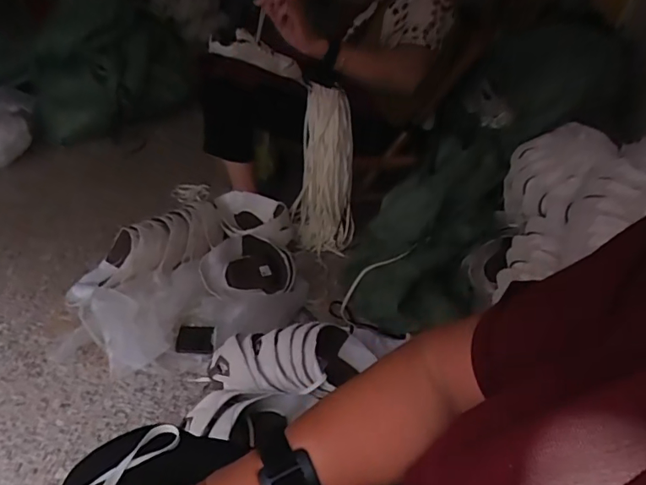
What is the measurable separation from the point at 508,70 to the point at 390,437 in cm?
109.8

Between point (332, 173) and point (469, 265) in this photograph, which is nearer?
point (469, 265)

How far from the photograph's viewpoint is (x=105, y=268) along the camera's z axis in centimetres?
121.3

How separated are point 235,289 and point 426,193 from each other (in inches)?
20.21

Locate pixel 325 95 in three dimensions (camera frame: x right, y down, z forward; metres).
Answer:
(0.006, -0.347, 1.171)

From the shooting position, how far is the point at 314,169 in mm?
1261

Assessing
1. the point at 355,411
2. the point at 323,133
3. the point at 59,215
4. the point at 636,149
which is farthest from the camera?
the point at 59,215

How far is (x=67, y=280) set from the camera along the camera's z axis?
1218 millimetres

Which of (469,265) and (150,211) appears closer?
(469,265)

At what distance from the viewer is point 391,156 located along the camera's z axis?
49.38 inches

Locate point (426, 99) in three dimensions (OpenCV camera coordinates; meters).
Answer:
(0.234, -0.323, 1.121)

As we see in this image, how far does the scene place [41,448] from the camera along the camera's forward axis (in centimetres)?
86.4

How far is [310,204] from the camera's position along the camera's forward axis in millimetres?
1325

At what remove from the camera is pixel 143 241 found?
1.15 meters

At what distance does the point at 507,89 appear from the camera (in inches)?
48.25

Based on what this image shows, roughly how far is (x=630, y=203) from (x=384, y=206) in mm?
528

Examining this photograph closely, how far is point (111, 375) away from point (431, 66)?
35.59 inches

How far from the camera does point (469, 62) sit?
1121 millimetres

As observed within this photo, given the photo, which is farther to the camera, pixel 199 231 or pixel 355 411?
pixel 199 231

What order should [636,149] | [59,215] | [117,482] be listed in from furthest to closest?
[59,215]
[636,149]
[117,482]

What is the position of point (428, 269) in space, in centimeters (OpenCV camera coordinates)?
(24.6, 6.2, 115.6)

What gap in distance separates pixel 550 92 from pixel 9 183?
159.6 cm

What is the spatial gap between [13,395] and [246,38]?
98.9 centimetres
